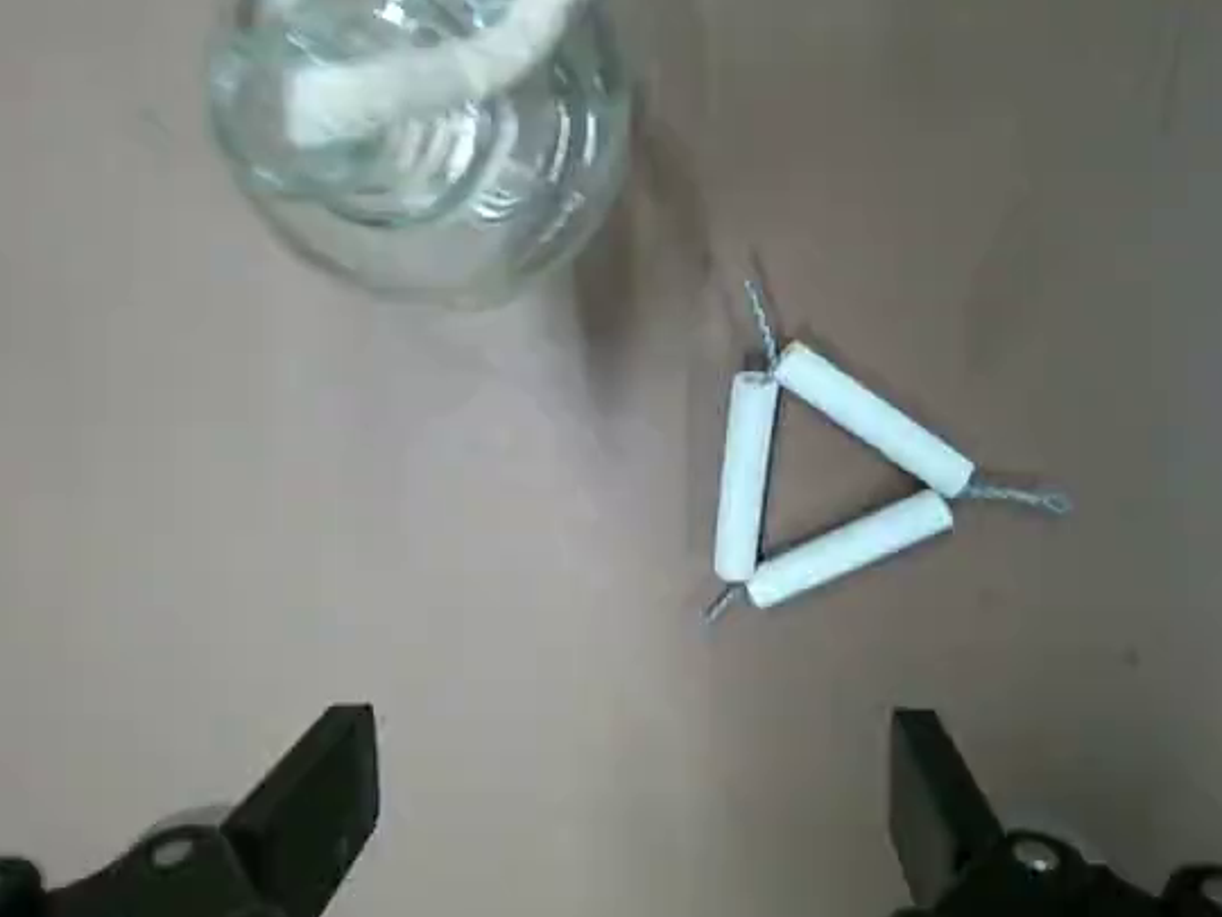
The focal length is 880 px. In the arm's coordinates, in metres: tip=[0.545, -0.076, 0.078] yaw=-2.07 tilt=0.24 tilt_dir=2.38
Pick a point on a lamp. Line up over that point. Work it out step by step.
Lamp: pixel (422, 109)
Where the gripper would land: (679, 517)
Offset right in the picture ≈ -0.027 m
Offset up in the picture ≈ 0.102 m
Picture right, in the arm's axes = (cos(yaw), sin(yaw)) = (cos(-2.07), sin(-2.07)) = (-0.479, -0.878)
Picture up, in the arm's axes = (-sin(yaw), cos(yaw)) = (0.878, -0.479)
Move = offset right * picture right + offset up * picture up = -0.027 * (-0.479, -0.878) + 0.102 * (0.878, -0.479) = (0.102, -0.025) m
Target = tip + move = (0.545, -0.076) + (0.102, -0.025) = (0.647, -0.101) m
Distance to move = sqrt(0.102^2 + (-0.025)^2) = 0.105 m
Lined up to begin with (within 0.02 m)? 0.105 >= 0.02, so no
